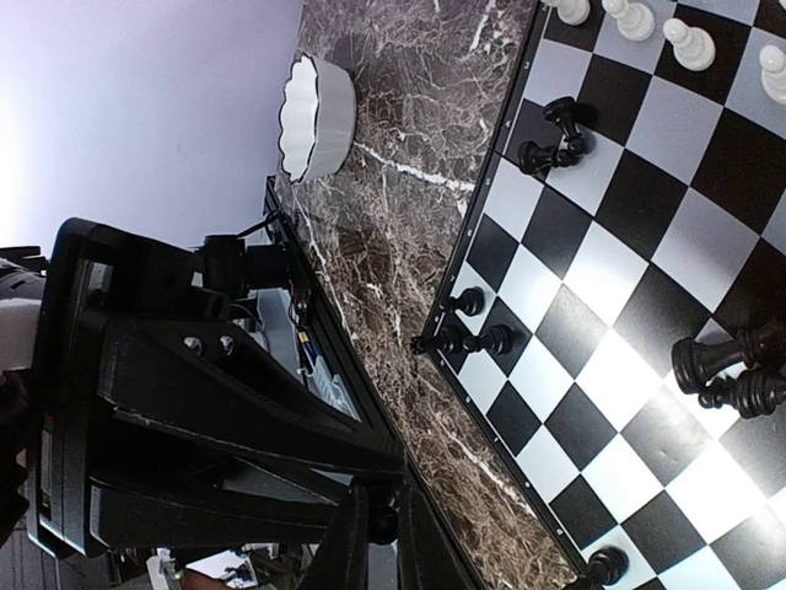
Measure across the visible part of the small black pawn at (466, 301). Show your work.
True span ≈ 2.1 cm
Edge pixels: (445, 301), (483, 301)
Span in the image = 483 - 445 = 38 px
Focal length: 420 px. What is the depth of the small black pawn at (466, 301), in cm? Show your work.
Distance from the camera = focal length × true span / span in the image = 420 × 2.1 / 38 = 23.2 cm
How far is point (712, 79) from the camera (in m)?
0.099
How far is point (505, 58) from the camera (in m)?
0.207
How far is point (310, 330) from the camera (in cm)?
55.4
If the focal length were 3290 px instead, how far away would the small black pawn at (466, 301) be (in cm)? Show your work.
Distance from the camera = focal length × true span / span in the image = 3290 × 2.1 / 38 = 181.8 cm
